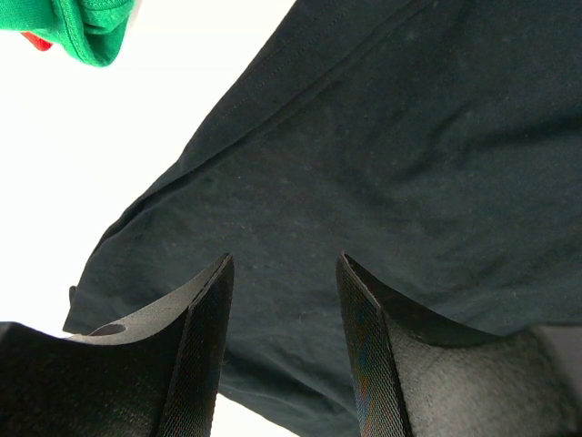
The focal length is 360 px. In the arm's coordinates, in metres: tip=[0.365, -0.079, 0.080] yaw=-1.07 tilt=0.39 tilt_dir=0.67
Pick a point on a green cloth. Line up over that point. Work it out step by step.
Green cloth: pixel (87, 27)
Going straight down, the gripper lands at: (293, 195)
Gap right in the picture ≈ -0.085 m
Gap up in the picture ≈ 0.088 m
Picture right, in the arm's axes = (cos(yaw), sin(yaw)) = (cos(-1.07), sin(-1.07)) = (0.480, -0.877)
Picture up, in the arm's axes = (-sin(yaw), cos(yaw)) = (0.877, 0.480)
Move = gap right · picture right + gap up · picture up = -0.085 · (0.480, -0.877) + 0.088 · (0.877, 0.480) = (0.036, 0.117) m
New position = tip + move = (0.365, -0.079) + (0.036, 0.117) = (0.401, 0.038) m
Length of the move = √(0.036² + 0.117²) = 0.122 m
Lined up before moving (within 0.02 m)? 0.122 ≥ 0.02, so no
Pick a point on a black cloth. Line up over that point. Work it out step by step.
Black cloth: pixel (401, 134)
Going straight down, the gripper lands at: (293, 195)
Gap right in the picture ≈ 0.056 m
Gap up in the picture ≈ 0.038 m
Picture right, in the arm's axes = (cos(yaw), sin(yaw)) = (cos(-1.07), sin(-1.07)) = (0.480, -0.877)
Picture up, in the arm's axes = (-sin(yaw), cos(yaw)) = (0.877, 0.480)
Move = gap right · picture right + gap up · picture up = 0.056 · (0.480, -0.877) + 0.038 · (0.877, 0.480) = (0.060, -0.031) m
New position = tip + move = (0.365, -0.079) + (0.060, -0.031) = (0.425, -0.110) m
Length of the move = √(0.060² + (-0.031)²) = 0.068 m
Lined up before moving (within 0.02 m)? 0.068 ≥ 0.02, so no
